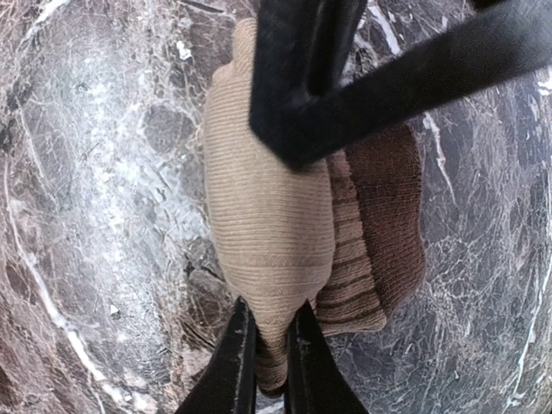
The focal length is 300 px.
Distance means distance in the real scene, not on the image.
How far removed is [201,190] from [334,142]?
0.177 ft

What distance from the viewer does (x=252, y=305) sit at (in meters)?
0.070

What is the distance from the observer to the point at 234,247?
0.070 m

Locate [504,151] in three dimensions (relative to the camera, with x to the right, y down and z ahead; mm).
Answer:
(122, -29, 117)

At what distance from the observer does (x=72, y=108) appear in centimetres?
8.6

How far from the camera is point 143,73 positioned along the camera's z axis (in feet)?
0.292

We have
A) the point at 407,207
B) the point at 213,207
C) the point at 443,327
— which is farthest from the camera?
the point at 443,327

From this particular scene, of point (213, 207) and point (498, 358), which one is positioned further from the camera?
point (498, 358)

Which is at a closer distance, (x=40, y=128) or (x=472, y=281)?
(x=40, y=128)

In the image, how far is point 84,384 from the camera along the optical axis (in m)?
0.092

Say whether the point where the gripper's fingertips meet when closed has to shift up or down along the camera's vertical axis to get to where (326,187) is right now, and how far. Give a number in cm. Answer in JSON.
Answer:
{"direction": "up", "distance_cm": 3.5}

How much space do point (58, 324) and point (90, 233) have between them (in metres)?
0.042

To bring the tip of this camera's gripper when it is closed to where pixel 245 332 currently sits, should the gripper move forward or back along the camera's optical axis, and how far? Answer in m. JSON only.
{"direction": "back", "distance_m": 0.019}

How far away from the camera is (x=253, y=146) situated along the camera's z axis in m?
0.066

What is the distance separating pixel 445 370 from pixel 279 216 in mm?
136

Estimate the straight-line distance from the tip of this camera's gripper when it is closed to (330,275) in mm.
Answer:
21

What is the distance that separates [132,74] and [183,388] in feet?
0.391

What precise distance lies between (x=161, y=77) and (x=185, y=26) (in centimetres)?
2.2

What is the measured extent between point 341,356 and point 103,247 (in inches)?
3.97

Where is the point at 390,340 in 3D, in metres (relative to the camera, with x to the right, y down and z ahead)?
(0.053, 0.058, 0.112)

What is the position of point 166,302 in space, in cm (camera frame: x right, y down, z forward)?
(-3.5, 3.3, 9.6)

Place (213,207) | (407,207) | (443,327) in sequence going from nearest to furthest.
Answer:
1. (213,207)
2. (407,207)
3. (443,327)

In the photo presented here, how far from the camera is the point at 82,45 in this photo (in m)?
0.084

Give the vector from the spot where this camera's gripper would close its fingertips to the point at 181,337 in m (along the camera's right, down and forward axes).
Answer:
(-0.032, 0.017, 0.017)

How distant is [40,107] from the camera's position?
8.3 centimetres

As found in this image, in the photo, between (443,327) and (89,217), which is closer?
(89,217)

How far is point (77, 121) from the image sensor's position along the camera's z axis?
86 millimetres
